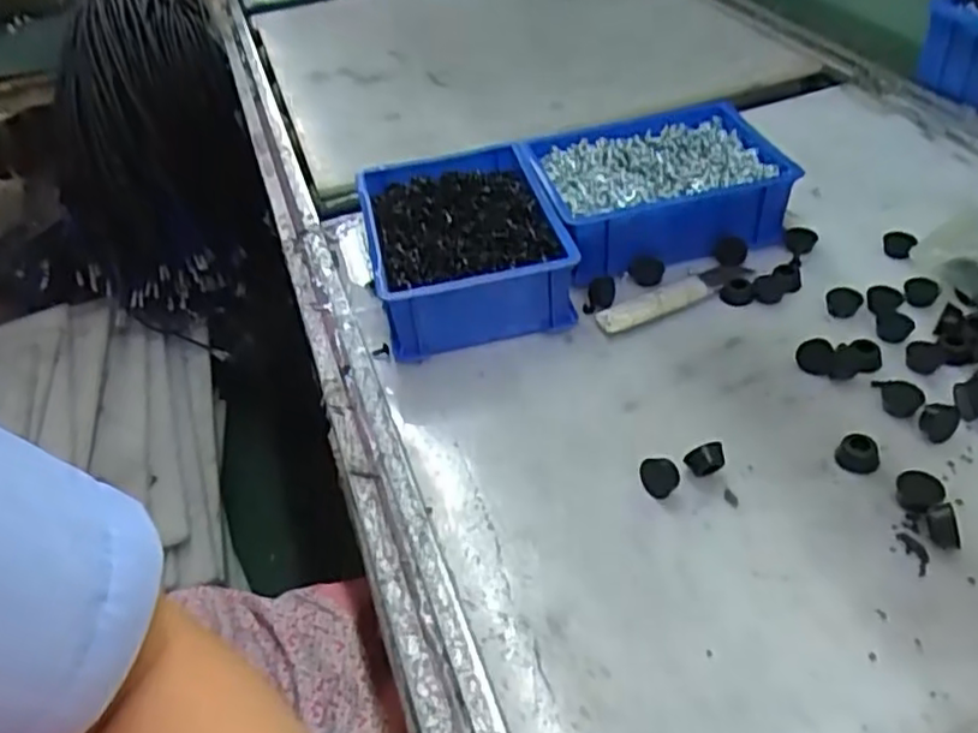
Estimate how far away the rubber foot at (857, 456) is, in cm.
47.6
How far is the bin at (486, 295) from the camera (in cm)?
63.7
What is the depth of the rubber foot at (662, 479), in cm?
46.9
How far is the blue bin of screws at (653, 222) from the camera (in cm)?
67.5
